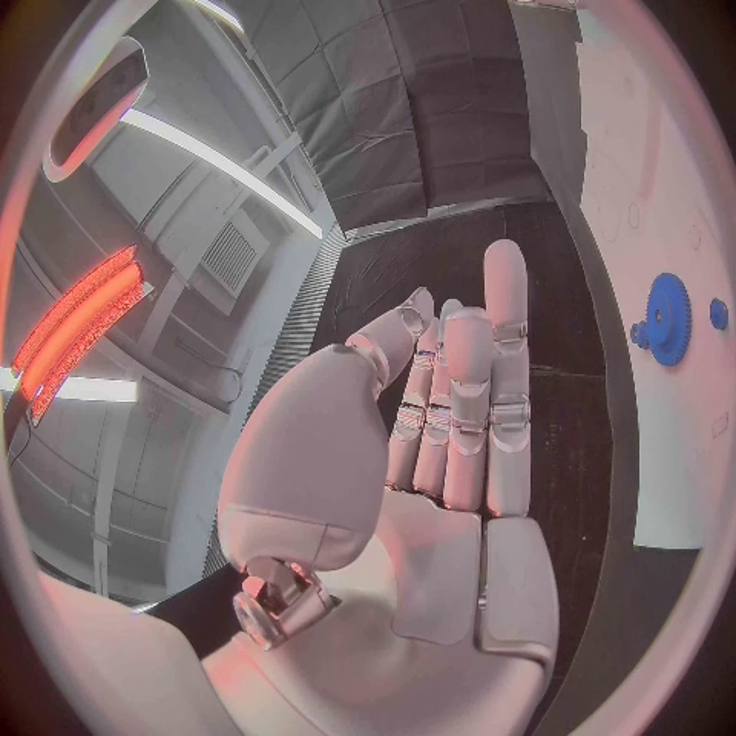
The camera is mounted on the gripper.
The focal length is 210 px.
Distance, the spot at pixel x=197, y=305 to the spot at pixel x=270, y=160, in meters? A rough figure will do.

Approx. 1.64 m

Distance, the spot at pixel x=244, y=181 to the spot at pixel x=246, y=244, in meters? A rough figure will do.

Approx. 0.66 m

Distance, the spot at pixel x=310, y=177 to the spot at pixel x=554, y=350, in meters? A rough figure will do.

Approx. 2.82 m

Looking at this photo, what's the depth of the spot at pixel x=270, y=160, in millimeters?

Approx. 1831 mm

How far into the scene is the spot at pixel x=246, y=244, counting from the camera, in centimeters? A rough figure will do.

Approx. 163 cm

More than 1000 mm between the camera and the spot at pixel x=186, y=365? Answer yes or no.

Yes

